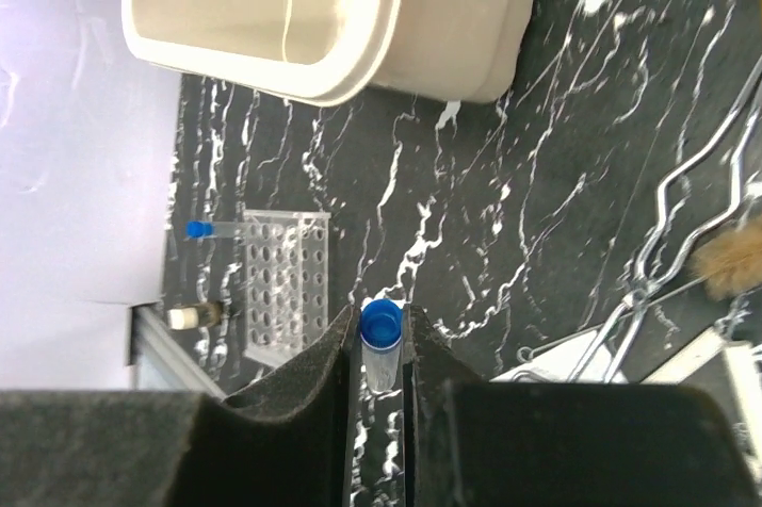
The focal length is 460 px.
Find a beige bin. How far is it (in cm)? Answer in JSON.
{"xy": [306, 50], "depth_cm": 34.1}
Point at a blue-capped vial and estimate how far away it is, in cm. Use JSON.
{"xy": [381, 314], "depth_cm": 13.5}
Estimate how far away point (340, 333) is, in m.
0.112
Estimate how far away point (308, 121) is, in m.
0.393
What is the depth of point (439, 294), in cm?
31.9
